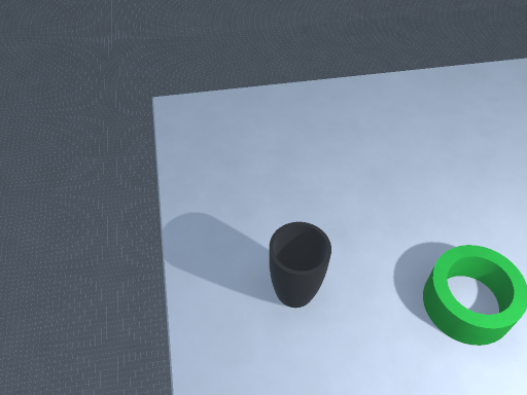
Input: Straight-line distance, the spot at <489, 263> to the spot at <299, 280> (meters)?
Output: about 0.245 m
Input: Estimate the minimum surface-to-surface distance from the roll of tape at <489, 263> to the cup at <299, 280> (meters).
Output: about 0.126 m
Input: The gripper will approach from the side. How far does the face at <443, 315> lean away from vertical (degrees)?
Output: about 0°
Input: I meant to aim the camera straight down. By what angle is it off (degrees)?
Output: about 37°
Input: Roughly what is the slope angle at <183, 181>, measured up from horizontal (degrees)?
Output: about 0°
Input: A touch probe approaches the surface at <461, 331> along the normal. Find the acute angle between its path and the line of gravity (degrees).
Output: about 90°
